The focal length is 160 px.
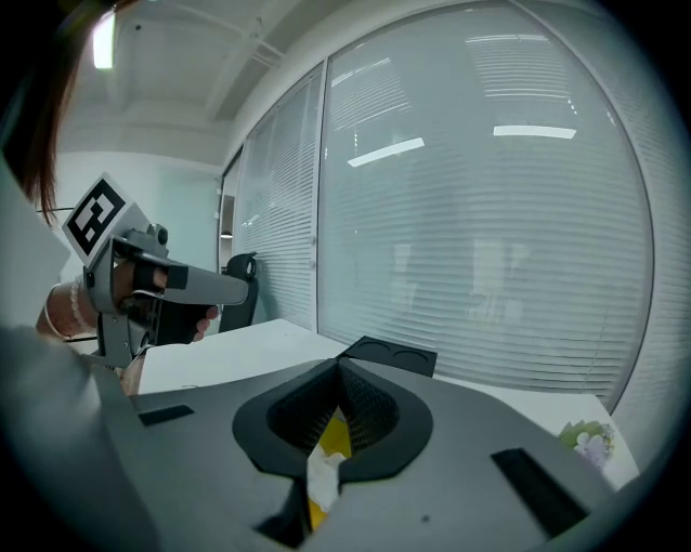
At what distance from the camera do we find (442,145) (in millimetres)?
329

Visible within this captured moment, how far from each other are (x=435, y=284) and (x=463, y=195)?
0.755 feet

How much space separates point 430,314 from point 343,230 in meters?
0.378

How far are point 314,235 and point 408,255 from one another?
14.33 inches

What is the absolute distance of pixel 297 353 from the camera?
0.489m

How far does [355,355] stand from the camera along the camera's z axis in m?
0.353

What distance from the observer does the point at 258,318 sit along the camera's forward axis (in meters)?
1.021

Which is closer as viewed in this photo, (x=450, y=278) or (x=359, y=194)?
(x=450, y=278)

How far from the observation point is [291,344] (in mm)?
539

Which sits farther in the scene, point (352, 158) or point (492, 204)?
point (352, 158)

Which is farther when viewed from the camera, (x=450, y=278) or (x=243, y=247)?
(x=243, y=247)

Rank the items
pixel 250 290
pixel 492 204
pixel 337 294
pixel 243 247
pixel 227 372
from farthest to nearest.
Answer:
pixel 243 247 → pixel 250 290 → pixel 337 294 → pixel 227 372 → pixel 492 204

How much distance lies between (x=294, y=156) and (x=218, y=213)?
1753 millimetres

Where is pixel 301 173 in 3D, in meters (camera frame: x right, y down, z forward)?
(-0.204, -0.478, 0.677)

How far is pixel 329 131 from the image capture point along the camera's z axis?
0.559 m

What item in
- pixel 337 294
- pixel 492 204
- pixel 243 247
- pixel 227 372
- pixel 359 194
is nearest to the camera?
pixel 492 204

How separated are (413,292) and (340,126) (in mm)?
691

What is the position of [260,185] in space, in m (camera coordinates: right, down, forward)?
(-0.570, -0.608, 0.945)

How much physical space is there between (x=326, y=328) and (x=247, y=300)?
1.528 ft

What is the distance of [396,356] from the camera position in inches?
13.55

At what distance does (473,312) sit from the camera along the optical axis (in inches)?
12.75

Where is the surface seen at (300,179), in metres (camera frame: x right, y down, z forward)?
(-0.209, -0.451, 0.683)

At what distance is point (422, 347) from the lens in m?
0.404
